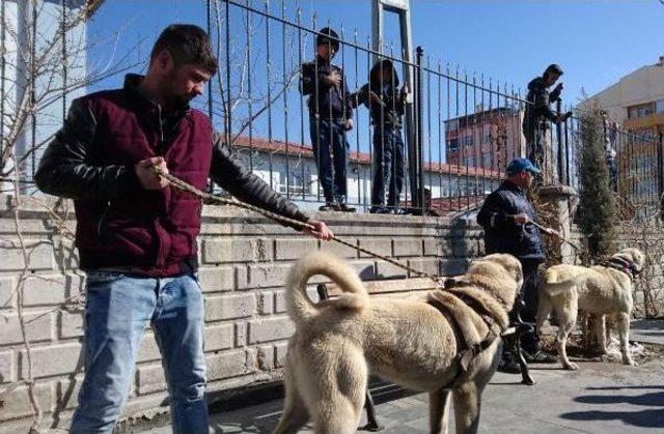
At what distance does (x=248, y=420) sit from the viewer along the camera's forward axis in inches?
175

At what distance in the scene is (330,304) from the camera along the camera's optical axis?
3076mm

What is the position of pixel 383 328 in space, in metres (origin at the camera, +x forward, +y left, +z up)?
(3.06, -0.28, -0.61)

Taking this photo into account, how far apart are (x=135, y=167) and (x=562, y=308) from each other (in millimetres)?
5540

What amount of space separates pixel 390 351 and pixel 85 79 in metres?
4.12

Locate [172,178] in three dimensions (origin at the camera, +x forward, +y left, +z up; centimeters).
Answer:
(232, 66, 16)

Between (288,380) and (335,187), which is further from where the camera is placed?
(335,187)

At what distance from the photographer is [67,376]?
13.0 feet

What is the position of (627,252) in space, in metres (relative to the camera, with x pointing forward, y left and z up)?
(7.25, -3.80, -0.45)

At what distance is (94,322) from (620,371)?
5.79 meters

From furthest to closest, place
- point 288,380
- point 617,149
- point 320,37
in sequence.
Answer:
point 617,149, point 320,37, point 288,380

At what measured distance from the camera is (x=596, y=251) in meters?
9.41

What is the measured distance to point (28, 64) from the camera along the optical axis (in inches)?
190

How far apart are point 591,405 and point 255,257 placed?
3.20 metres

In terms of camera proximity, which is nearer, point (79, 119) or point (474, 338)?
point (79, 119)

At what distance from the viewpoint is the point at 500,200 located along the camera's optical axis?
6234mm

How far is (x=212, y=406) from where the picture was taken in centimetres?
458

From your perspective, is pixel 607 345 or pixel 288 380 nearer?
pixel 288 380

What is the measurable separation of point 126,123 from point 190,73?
0.35 meters

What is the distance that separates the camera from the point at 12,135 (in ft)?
14.5

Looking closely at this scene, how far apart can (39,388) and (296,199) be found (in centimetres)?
304

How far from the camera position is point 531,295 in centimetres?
653

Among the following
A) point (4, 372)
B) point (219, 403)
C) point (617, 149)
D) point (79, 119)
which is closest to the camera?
point (79, 119)
